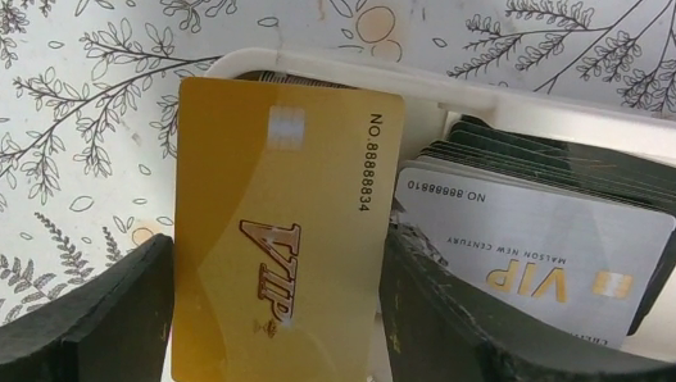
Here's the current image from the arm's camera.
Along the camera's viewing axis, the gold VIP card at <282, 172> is 13 centimetres out.
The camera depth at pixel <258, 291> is 14 centimetres.
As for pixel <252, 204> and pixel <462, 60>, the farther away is pixel <462, 60>.
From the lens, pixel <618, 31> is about 18 centimetres away.
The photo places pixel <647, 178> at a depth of 19 centimetres.
